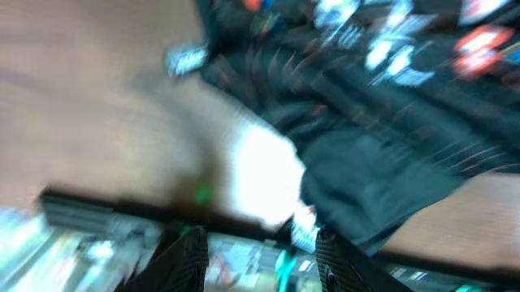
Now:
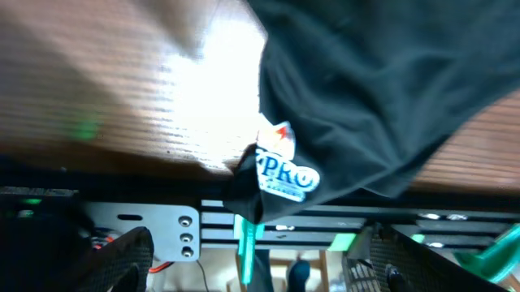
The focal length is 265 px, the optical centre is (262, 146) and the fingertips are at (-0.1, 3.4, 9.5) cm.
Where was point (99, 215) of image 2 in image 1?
[214, 240]
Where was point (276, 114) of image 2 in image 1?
[306, 201]
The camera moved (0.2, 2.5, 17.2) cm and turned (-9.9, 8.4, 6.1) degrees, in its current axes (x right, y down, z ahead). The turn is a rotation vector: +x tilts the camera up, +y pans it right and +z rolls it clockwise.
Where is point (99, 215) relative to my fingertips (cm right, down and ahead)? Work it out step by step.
Same point in image 1: (214, 240)
Lens distortion: small
With the camera's turn undone = (214, 240) rotated by (9.9, -8.4, -6.1) degrees = (184, 200)
Parallax in x = 184 − 99 = 85 px
Pixels from centre = 184 − 262 = -78 px
Depth = (focal length × move right − pixels from centre × move ahead) / parallax = (265 × 0.2 − (-78) × 17.2) / 85 = (53 − (-1341.6)) / 85 = 1394.6 / 85 = 16.4 cm
Right of the camera = (x − centre x) × depth / focal length = (99 − 262) × 16.4 / 265 = -10.1 cm
Down from the camera = (y − centre y) × depth / focal length = (215 − 146) × 16.4 / 265 = 4.3 cm
Offset = (right, down, depth) − fingertips = (-10.1, 4.3, 16.4) − (-0.1, 3.4, 9.5) = (-10.0, 0.9, 6.9) cm
Is that point where the fingertips would close? no
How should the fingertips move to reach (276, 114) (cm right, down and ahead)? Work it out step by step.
Same point in image 1: (306, 201)
Lens distortion: small
With the camera's turn undone = (306, 201) rotated by (9.9, -8.4, -6.1) degrees = (269, 151)
Parallax in y = 151 − 114 = 37 px
Pixels from centre = 151 − 146 = 5 px
Depth = (focal length × move down − pixels from centre × move ahead) / parallax = (265 × 2.5 − 5 × 17.2) / 37 = (662.5 − 86) / 37 = 576.5 / 37 = 15.6 cm
Right of the camera = (x − centre x) × depth / focal length = (276 − 262) × 15.6 / 265 = 0.8 cm
Down from the camera = (y − centre y) × depth / focal length = (114 − 146) × 15.6 / 265 = -1.9 cm
Offset = (right, down, depth) − fingertips = (0.8, -1.9, 15.6) − (-0.1, 3.4, 9.5) = (0.9, -5.3, 6.1) cm
Is that point where the fingertips would close? no
